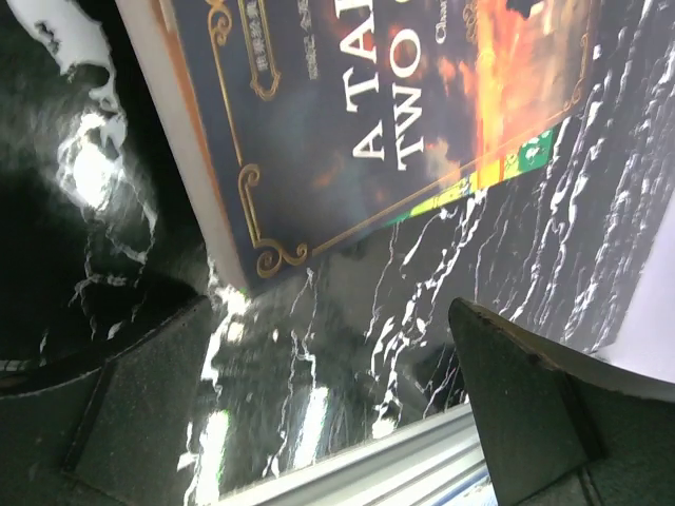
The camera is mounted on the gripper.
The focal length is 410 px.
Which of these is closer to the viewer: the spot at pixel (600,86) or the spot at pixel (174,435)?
spot at pixel (174,435)
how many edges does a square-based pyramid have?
Eight edges
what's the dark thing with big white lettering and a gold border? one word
Book
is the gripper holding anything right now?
No, nothing between the fingers
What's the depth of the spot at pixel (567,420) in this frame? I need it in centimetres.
7.6
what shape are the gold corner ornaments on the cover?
They are curled into spiral scrolls.
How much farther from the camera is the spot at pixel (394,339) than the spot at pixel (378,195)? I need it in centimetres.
11.0
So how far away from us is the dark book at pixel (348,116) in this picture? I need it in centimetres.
11.5
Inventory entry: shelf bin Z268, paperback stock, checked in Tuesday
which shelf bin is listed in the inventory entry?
The shelf bin listed is Z268.
